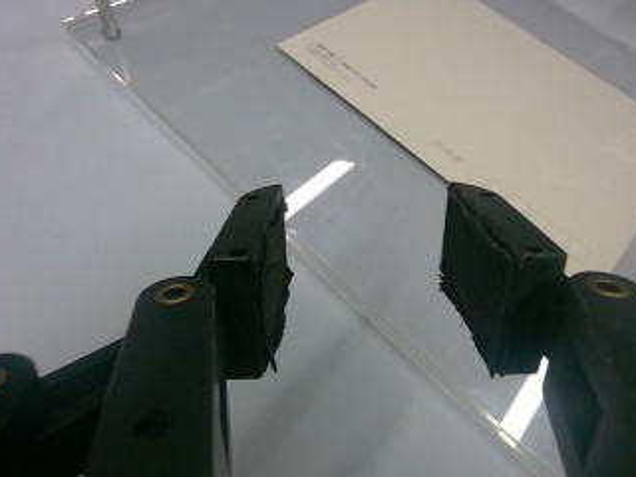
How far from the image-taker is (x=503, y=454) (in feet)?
0.432

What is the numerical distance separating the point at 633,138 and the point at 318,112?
167 millimetres

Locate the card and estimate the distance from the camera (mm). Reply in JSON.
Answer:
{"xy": [501, 110], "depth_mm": 218}

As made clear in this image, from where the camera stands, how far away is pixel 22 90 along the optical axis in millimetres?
189

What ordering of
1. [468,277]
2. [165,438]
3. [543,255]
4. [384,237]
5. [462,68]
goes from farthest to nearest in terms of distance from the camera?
[462,68]
[384,237]
[468,277]
[543,255]
[165,438]

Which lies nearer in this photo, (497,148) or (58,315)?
(58,315)

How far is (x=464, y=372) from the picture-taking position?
5.67 inches

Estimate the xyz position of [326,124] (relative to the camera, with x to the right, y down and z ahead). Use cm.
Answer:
(0.4, -5.2, 19.8)

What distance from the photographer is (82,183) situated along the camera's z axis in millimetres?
167

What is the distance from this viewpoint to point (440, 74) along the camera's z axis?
22.8 centimetres

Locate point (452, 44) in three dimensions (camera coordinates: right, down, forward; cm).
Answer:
(7.7, -11.2, 24.4)

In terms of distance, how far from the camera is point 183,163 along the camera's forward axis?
17.7cm

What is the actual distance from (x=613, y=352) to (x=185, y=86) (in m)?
0.195

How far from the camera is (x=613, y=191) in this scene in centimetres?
19.7

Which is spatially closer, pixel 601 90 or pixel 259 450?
pixel 259 450

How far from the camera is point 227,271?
3.11 inches

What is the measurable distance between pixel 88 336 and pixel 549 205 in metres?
0.188

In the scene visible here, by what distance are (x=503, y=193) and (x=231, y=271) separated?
14.9 centimetres
